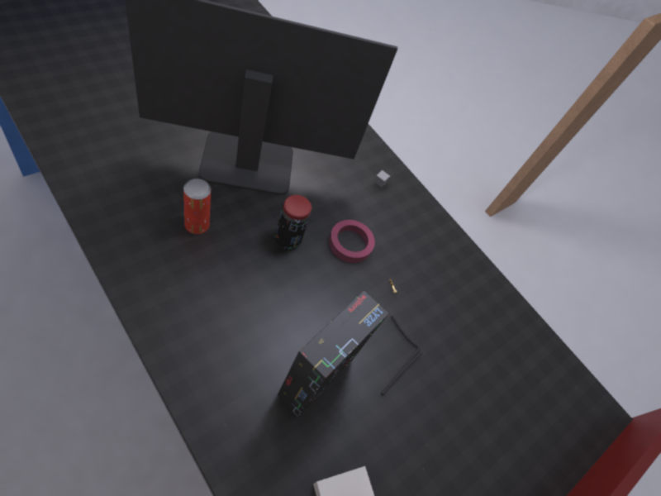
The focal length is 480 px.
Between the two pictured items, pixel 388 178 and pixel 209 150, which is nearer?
pixel 209 150

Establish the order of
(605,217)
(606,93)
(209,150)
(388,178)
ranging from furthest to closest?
(605,217), (606,93), (388,178), (209,150)

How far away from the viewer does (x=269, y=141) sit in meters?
1.14

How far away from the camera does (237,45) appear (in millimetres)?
933

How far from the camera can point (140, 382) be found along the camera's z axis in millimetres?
1562

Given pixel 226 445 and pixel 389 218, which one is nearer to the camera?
pixel 226 445

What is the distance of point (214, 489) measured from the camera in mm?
811

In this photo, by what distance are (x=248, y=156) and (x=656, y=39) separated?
1473 millimetres

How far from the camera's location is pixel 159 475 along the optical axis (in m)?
1.43

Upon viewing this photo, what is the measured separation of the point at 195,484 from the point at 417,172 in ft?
5.47

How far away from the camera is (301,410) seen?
0.87m

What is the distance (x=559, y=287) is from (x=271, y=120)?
66.57 inches

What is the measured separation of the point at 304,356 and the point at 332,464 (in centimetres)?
27.7

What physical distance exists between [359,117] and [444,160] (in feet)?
4.95

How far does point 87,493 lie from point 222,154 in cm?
103.8

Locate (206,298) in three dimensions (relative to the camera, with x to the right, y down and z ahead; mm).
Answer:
(-255, 105, 991)

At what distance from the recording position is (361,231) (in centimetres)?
116.1

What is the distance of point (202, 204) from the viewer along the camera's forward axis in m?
0.98

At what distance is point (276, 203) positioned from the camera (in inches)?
45.86

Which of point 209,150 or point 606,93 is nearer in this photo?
point 209,150

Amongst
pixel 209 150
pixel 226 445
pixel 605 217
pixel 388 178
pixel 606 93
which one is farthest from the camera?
pixel 605 217

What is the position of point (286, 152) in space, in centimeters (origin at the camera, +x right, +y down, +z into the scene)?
(-11.5, -24.8, 124.9)

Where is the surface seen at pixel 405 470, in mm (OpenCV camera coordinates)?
(140, 417, 900)
